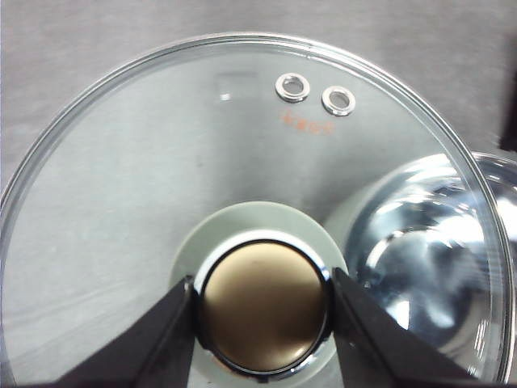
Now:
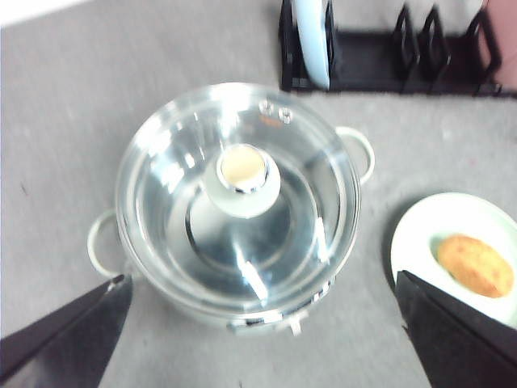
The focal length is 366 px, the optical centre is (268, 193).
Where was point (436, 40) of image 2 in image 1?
out of view
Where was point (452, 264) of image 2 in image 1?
out of view
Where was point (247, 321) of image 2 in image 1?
out of view
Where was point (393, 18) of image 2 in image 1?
out of view
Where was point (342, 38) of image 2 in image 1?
out of view
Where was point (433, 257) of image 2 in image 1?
out of view
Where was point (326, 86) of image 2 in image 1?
out of view
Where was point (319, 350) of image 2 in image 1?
out of view
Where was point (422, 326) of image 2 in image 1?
on the gripper
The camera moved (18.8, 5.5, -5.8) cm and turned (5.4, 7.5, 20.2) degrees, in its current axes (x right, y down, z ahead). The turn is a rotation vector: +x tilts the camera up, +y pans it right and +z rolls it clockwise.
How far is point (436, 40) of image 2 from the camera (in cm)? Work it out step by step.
Same point in image 1: out of view, so can't triangulate
Depth ~ 59.9 cm
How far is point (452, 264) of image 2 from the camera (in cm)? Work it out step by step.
Same point in image 1: out of view, so can't triangulate
Depth ~ 47.3 cm
